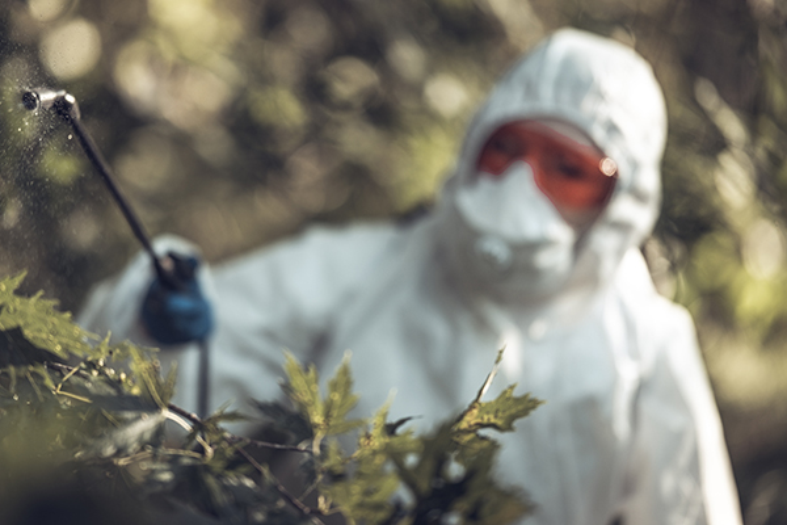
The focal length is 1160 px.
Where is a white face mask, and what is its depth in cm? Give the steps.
Position in the image: (512, 235)
Opposite edges: (476, 177), (548, 293)
Apparent size = sqrt((548 - 476)**2 + (293 - 177)**2) = 137 px
Physical size ~ 15.2 cm
Distance = focal length * physical size / apparent size = 1160 * 15.2 / 137 = 128.7 cm
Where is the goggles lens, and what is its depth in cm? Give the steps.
Position in the image: (552, 163)
Opposite edges: (489, 138), (613, 188)
Apparent size = sqrt((613 - 489)**2 + (188 - 138)**2) = 134 px
Physical size ~ 15.1 cm
Distance = focal length * physical size / apparent size = 1160 * 15.1 / 134 = 130.7 cm
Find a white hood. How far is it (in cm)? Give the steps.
Position in the image: (604, 116)
Opposite edges: (564, 29), (609, 278)
Apparent size = sqrt((609 - 564)**2 + (278 - 29)**2) = 253 px
Physical size ~ 29.1 cm
Distance = focal length * physical size / apparent size = 1160 * 29.1 / 253 = 133.4 cm
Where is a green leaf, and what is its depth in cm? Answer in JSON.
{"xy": [36, 318], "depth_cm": 86.4}
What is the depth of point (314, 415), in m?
0.901
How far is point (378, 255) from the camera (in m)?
1.505
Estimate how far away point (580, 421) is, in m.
1.298
